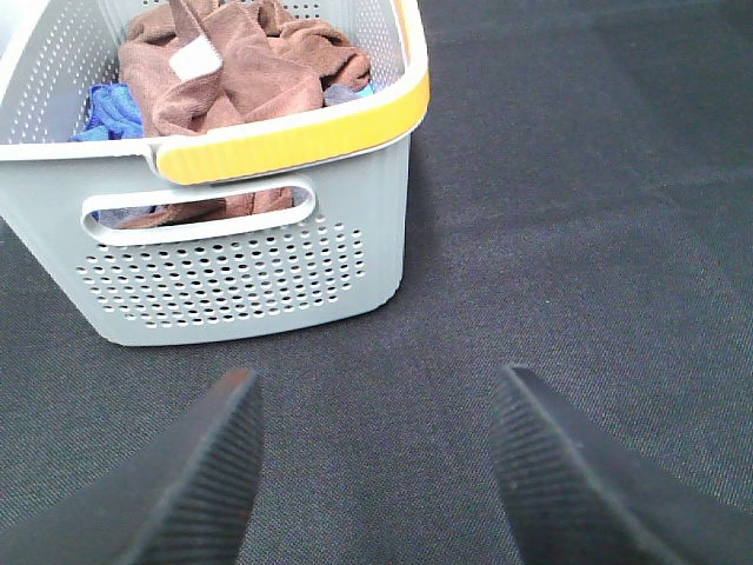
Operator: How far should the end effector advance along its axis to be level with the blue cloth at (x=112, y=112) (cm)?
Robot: 38.9 cm
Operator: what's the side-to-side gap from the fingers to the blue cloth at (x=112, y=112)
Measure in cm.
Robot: 20.8 cm to the left
